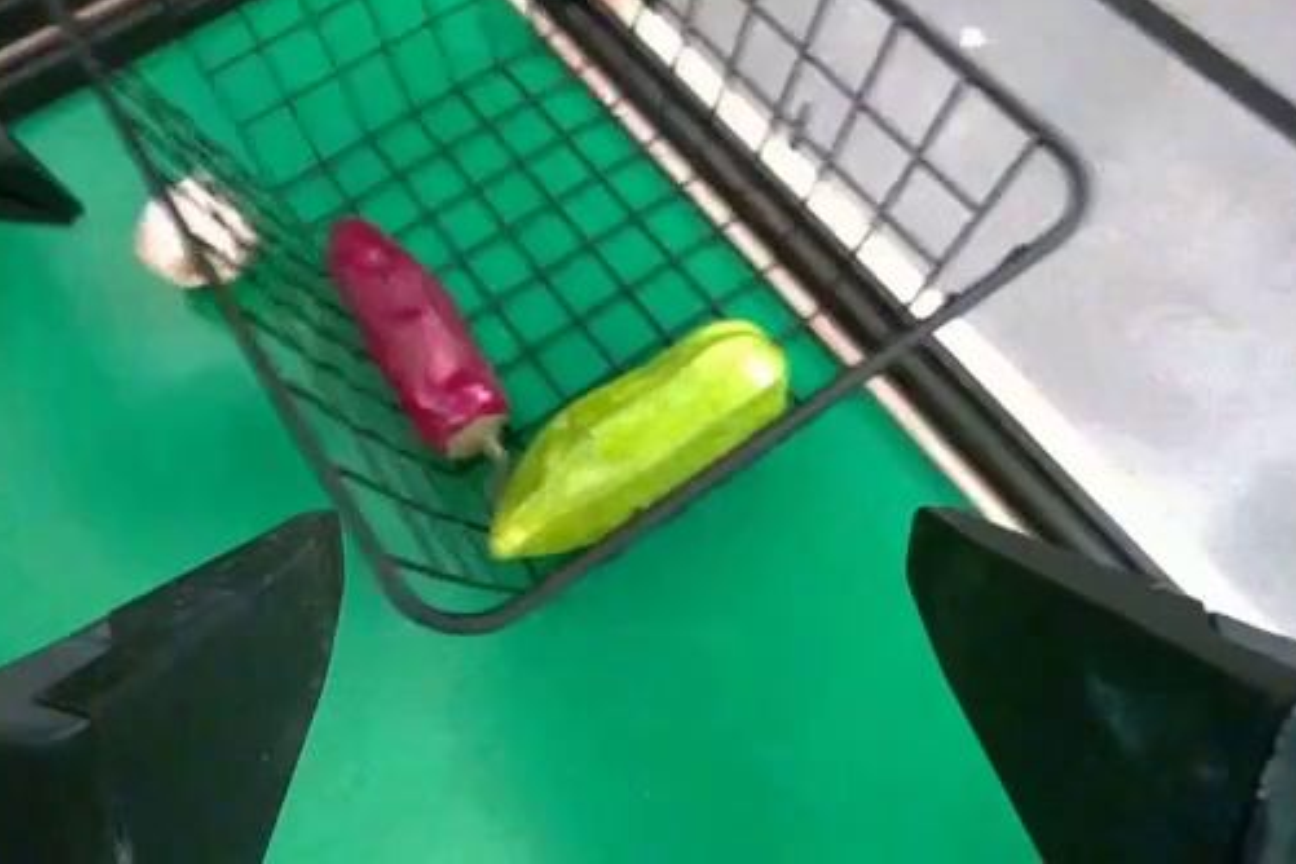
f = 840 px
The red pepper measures 3.8 cm across.
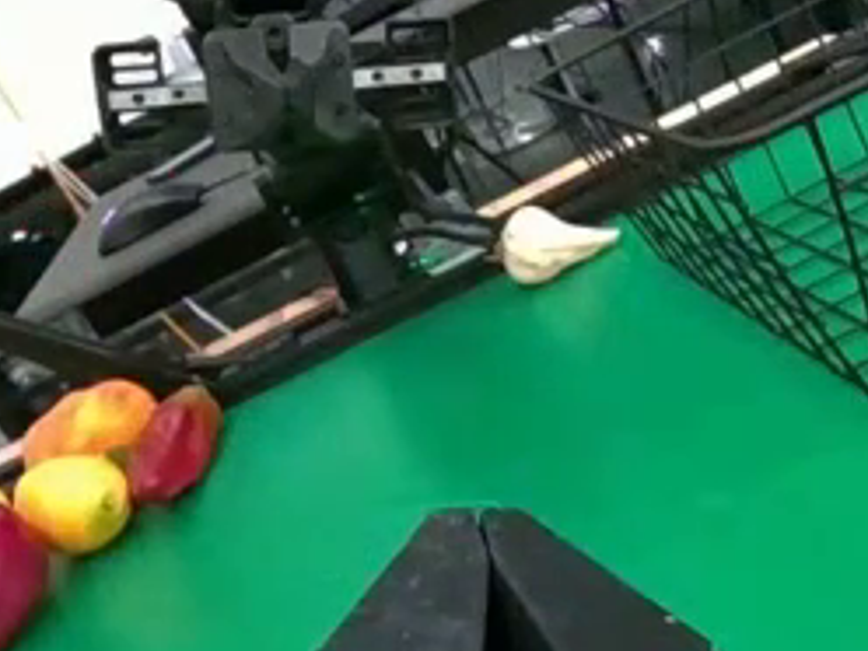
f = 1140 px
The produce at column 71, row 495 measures 6.6 cm across.
